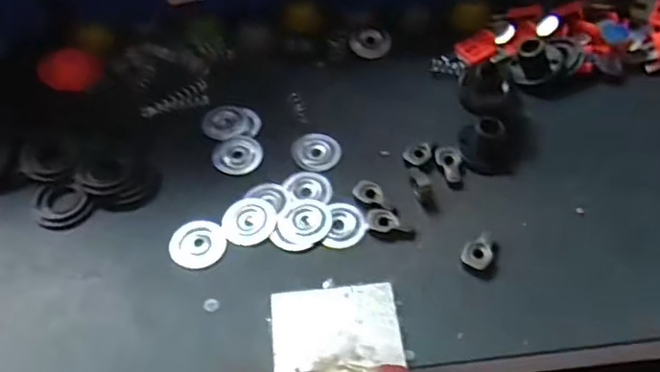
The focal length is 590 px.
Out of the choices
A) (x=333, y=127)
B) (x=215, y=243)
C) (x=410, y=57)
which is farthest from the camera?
(x=410, y=57)

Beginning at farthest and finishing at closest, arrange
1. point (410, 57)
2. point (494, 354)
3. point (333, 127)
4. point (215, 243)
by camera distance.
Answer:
point (410, 57), point (333, 127), point (215, 243), point (494, 354)

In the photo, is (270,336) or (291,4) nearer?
(270,336)

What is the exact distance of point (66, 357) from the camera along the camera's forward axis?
0.347m

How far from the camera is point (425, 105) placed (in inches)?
17.91

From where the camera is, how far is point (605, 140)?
0.430m

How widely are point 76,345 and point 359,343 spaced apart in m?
0.168

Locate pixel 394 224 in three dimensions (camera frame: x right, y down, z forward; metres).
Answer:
(0.042, 0.025, 0.387)

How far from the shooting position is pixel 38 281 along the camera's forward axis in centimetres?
37.7

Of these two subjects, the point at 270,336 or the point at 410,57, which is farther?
the point at 410,57

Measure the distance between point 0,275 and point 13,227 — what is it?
1.40 inches

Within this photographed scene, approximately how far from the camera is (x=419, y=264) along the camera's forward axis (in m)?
0.375

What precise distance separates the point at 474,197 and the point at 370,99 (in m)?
0.118

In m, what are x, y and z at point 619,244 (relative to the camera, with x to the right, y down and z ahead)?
(0.187, 0.038, 0.383)

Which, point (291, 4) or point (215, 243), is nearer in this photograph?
point (215, 243)

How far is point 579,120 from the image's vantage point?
0.445 meters

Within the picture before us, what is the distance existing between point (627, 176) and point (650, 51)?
0.127 meters

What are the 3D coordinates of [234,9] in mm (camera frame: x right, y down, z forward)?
(-81, -151, 504)

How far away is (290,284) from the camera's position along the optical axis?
0.368 m

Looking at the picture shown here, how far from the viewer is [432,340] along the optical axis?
1.140ft

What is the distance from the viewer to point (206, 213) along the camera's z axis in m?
0.403

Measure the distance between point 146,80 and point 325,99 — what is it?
146 mm

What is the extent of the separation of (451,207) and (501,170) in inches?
1.93
